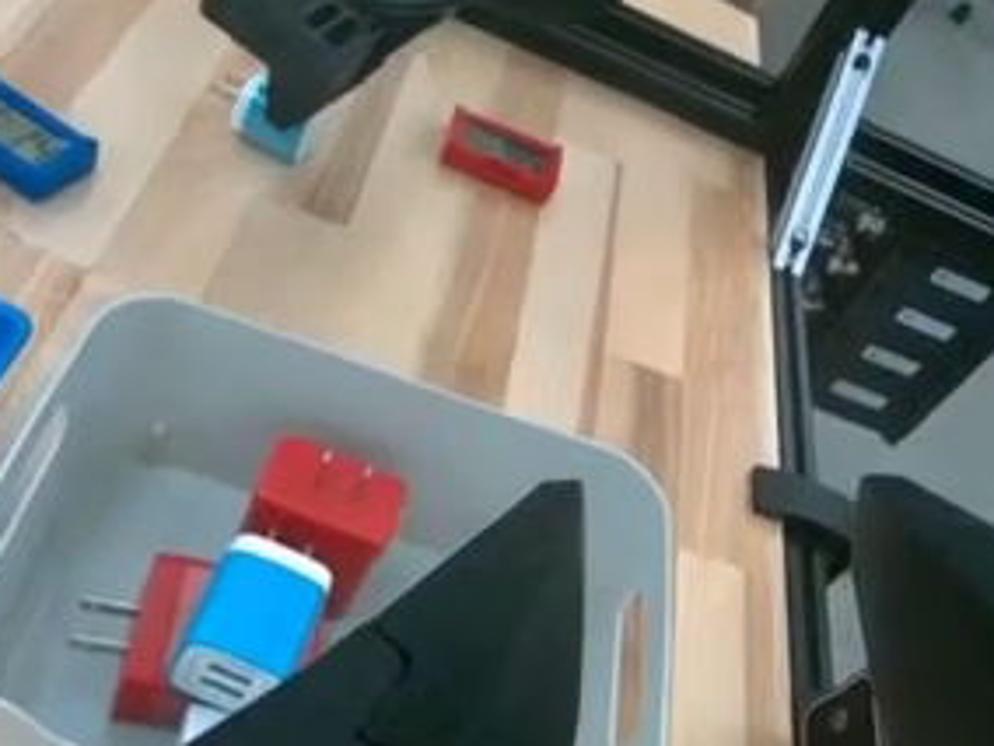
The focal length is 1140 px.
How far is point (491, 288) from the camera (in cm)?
55.2
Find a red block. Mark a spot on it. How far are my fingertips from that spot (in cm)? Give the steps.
Where the fingertips would meet: at (737, 529), depth ≈ 11.0 cm
Red block: at (330, 499), depth ≈ 36.3 cm
Ahead = object depth − fingertip depth = 36.3 − 11.0 = 25.3 cm
Right of the fingertips ≈ -10.6 cm
Down from the fingertips ≈ 3.5 cm
Distance = √(ahead² + right² + down²) = √(25.3² + (-10.6)² + 3.5²) = 27.7 cm
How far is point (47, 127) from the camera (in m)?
0.47
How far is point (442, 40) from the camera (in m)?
0.68
